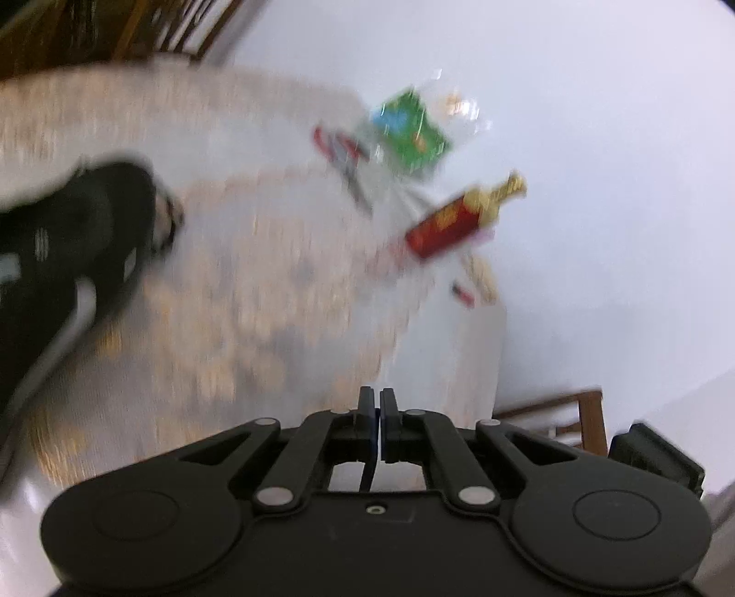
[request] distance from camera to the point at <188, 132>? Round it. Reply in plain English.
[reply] Close to 13 inches.
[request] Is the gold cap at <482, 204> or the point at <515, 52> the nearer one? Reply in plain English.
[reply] I'd say the gold cap at <482, 204>.
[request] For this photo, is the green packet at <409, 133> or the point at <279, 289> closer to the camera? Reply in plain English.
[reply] I'd say the point at <279, 289>.
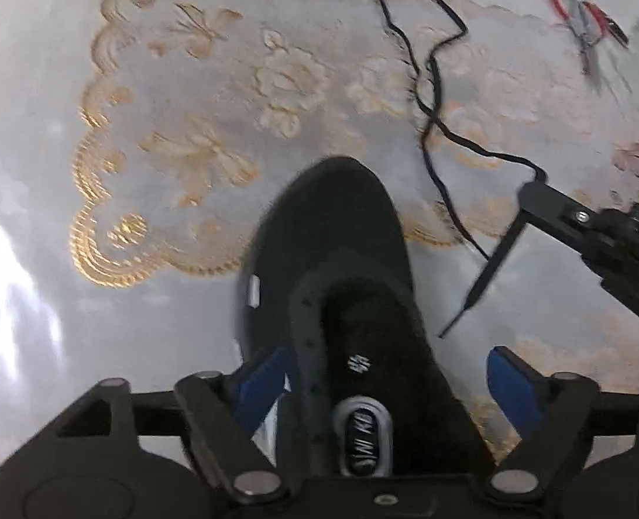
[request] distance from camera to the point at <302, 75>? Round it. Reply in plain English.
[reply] Close to 13 inches.
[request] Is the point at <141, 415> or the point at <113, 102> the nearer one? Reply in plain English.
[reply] I'd say the point at <141, 415>.
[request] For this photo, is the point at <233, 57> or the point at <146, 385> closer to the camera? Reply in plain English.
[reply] I'd say the point at <146, 385>.
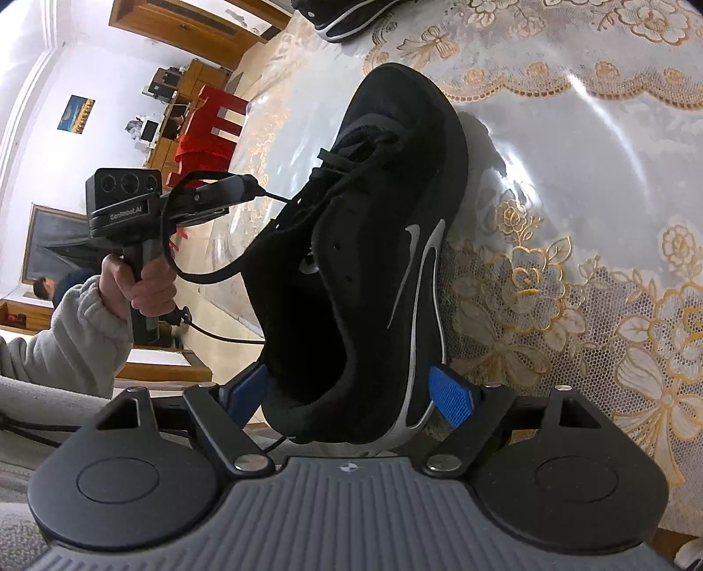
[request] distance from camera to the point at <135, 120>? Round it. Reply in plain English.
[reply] Close to 111 inches.
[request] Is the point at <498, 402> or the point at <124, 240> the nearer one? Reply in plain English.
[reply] I'd say the point at <498, 402>.
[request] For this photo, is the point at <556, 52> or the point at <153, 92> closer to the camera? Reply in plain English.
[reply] I'd say the point at <556, 52>.
